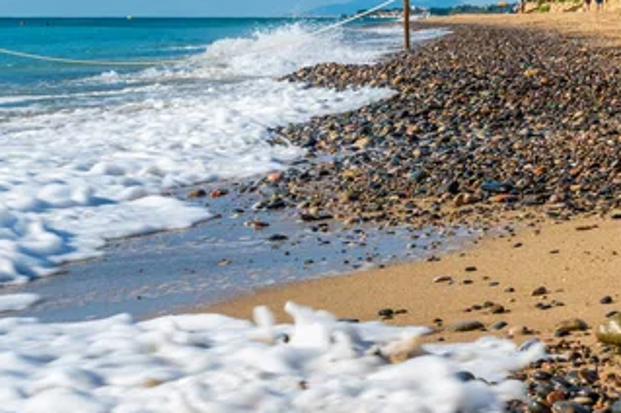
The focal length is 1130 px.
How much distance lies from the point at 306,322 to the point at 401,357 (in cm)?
65

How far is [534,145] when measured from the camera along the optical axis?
32.8 feet

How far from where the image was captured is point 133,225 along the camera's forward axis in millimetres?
8039

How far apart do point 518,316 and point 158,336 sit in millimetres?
1577

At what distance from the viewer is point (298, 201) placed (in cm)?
841

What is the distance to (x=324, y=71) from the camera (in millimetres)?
22460

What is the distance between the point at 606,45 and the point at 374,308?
22.4 m

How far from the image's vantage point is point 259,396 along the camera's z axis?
4.03 metres

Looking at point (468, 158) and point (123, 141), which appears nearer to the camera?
point (468, 158)

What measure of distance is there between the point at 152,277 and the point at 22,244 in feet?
4.43

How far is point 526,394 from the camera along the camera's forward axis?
3881 mm

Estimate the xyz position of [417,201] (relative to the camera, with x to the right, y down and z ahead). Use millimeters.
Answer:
(758, -35, 7971)

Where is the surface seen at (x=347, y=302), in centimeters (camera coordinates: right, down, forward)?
(18, 47, 554)

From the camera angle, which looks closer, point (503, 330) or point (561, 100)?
point (503, 330)

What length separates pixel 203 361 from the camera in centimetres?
455

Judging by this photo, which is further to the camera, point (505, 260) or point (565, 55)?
point (565, 55)

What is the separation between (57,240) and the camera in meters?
7.49

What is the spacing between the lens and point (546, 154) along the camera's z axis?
30.8ft

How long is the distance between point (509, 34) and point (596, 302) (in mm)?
35579

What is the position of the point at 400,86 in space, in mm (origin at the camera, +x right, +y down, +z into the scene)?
(1350, -1805, 16902)

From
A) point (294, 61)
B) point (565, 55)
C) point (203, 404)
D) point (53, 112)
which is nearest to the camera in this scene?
point (203, 404)

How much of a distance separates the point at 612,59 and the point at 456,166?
42.0 feet

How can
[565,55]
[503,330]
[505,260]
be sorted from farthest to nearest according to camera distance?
[565,55] → [505,260] → [503,330]
